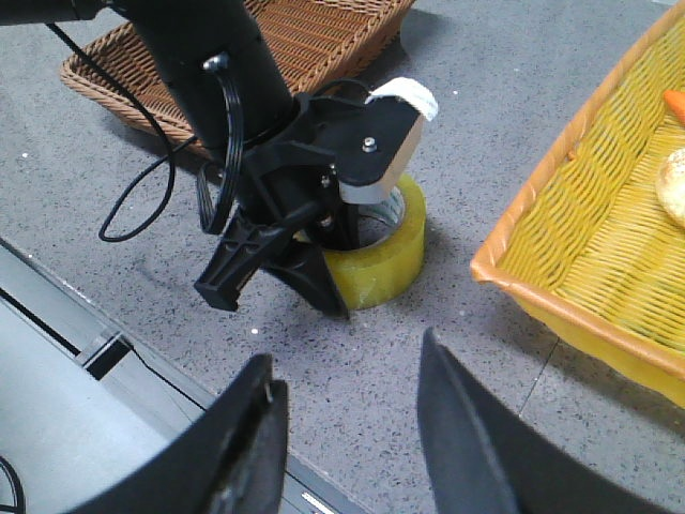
The jaws are nearer to one of the tape near (375, 273) and the pale bread roll near (671, 174), namely the tape.
Along where the gripper points, the separation between its tips and the yellow basket near (585, 248) is 25.4 centimetres.
Seen from the wrist camera, the yellow basket near (585, 248) is offset from the fingertips by 17.0 centimetres to the right.
